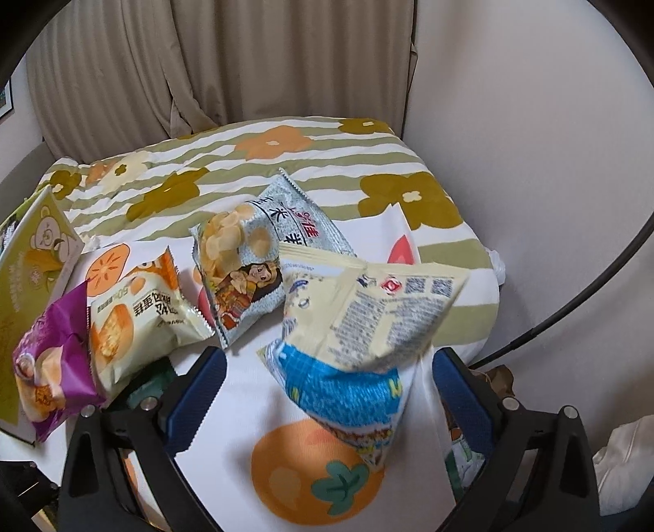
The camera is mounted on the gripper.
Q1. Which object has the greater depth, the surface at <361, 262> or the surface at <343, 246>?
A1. surface at <343, 246>

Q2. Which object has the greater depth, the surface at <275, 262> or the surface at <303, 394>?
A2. surface at <275, 262>

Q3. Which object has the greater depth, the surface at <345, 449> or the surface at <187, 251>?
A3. surface at <187, 251>

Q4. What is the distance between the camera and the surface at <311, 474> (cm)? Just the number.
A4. 12.0

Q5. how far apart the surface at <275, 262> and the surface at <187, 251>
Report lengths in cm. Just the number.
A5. 12.8

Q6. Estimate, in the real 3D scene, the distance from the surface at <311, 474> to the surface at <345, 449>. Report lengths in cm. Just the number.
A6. 2.8

